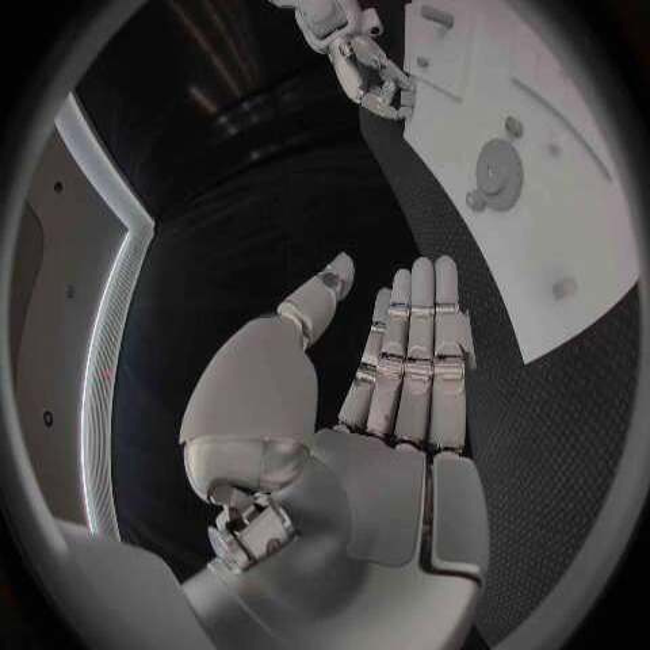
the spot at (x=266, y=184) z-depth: 1.001 meters
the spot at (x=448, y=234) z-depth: 0.244 meters
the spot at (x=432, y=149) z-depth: 0.213 meters
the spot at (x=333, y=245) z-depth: 0.725 meters
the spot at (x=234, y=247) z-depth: 0.854 meters
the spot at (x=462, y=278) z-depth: 0.234 meters
